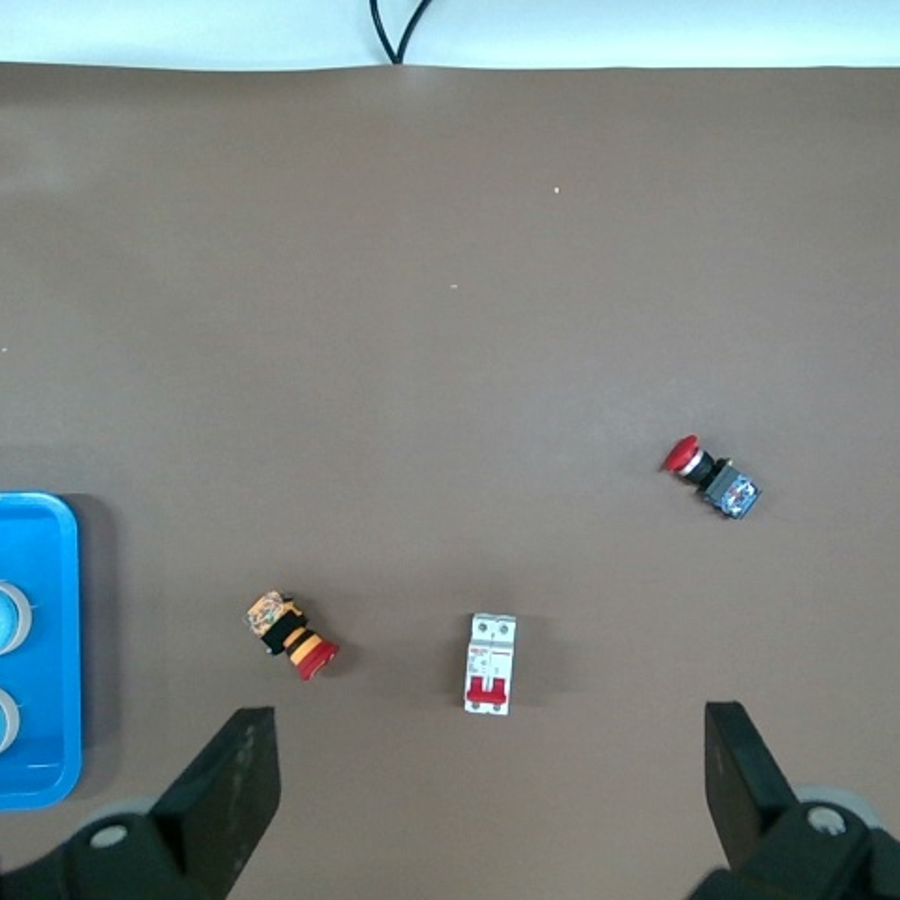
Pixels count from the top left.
How distant is the white breaker from the gripper fingertips? Roughly is fine. Answer: approx. 43 centimetres
